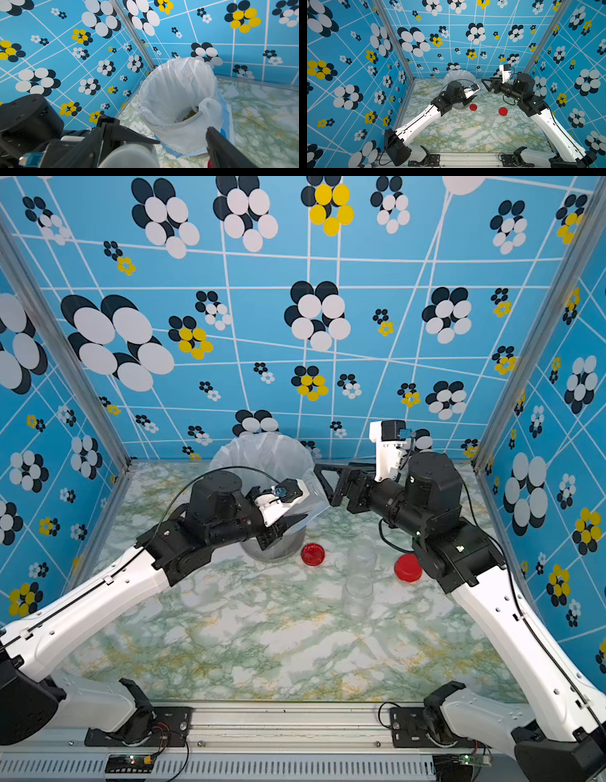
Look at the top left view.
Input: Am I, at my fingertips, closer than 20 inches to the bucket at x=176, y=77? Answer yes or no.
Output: Yes.
